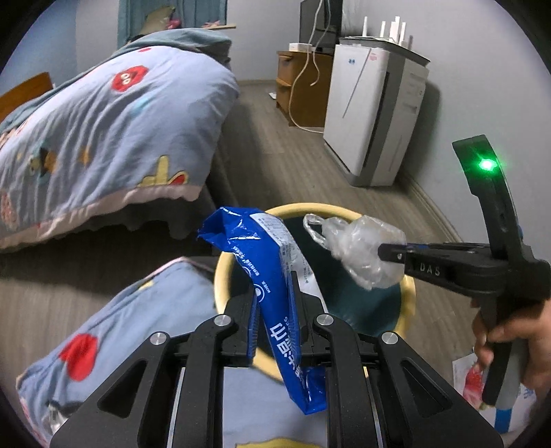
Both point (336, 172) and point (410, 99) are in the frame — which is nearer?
point (410, 99)

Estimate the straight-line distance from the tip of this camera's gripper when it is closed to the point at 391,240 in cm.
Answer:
13.9

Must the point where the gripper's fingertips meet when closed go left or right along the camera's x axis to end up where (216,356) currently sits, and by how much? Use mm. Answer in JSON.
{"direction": "left", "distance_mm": 19}

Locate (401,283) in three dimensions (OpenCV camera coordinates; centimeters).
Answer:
(17.3, 7.6, 24.8)

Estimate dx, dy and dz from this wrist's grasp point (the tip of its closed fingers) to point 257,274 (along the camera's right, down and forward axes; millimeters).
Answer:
(-9, -10, -21)

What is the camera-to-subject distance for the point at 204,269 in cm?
32.6

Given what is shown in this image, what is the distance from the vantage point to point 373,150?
0.705m

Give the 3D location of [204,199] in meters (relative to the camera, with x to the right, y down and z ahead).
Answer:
(-0.146, -0.058, 0.416)

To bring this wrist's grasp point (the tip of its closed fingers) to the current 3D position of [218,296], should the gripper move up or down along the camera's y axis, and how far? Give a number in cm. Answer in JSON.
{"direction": "down", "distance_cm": 4.2}

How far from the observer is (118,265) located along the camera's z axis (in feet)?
1.690

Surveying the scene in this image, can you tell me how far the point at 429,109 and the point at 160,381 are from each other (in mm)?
985

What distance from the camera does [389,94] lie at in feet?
1.749

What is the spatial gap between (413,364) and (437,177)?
0.871m

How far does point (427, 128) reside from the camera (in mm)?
622

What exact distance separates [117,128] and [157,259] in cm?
40.4

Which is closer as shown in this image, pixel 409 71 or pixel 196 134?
pixel 196 134

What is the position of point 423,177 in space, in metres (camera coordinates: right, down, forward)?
(0.622, -0.210, 0.715)

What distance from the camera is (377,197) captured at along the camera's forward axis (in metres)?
0.792

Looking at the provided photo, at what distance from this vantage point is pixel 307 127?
4.047 ft

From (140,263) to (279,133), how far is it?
99.7 centimetres

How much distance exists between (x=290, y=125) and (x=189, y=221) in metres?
1.068

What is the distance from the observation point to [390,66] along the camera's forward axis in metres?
0.456

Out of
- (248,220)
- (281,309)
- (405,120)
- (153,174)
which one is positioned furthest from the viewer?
(405,120)

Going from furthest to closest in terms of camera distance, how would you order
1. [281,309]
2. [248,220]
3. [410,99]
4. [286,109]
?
[286,109]
[410,99]
[248,220]
[281,309]

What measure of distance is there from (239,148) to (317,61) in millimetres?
690

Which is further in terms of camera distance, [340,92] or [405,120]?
[340,92]

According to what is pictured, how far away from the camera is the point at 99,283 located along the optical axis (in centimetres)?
46.5
